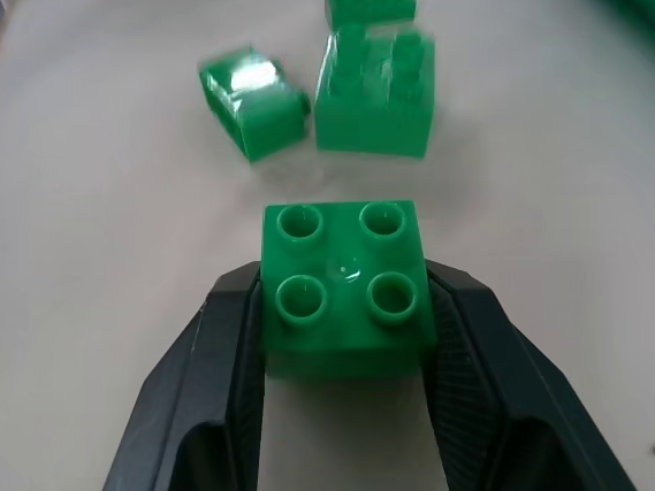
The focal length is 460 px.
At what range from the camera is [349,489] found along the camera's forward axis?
0.083m

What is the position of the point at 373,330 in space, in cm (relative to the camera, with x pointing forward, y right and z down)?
(7.8, 0.8, 1.4)

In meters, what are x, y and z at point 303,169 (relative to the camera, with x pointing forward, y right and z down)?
(0.141, -0.008, -0.024)

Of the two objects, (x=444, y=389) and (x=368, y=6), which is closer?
(x=444, y=389)

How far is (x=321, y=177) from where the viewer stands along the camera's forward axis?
139 millimetres

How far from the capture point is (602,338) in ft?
0.340

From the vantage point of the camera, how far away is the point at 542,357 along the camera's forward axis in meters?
0.065

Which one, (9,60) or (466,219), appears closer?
(466,219)

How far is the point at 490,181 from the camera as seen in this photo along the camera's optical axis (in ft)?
0.432

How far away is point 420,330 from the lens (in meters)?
0.078

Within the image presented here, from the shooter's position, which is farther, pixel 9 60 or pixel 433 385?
pixel 9 60

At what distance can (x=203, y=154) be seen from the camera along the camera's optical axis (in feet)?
0.484

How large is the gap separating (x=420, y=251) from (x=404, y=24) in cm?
12.3

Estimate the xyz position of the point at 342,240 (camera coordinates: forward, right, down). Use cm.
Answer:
(8.7, 0.3, -0.1)

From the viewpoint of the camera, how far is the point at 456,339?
69 millimetres

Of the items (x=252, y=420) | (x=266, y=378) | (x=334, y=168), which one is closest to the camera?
(x=252, y=420)

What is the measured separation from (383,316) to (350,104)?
0.070m

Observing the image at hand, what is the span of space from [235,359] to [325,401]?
3.6 cm

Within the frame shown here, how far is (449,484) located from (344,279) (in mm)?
37

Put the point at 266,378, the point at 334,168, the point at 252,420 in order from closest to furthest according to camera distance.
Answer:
the point at 252,420
the point at 266,378
the point at 334,168

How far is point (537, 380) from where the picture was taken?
6.2 centimetres

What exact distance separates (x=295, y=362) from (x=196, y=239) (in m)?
0.063

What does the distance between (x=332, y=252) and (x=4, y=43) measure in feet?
0.590
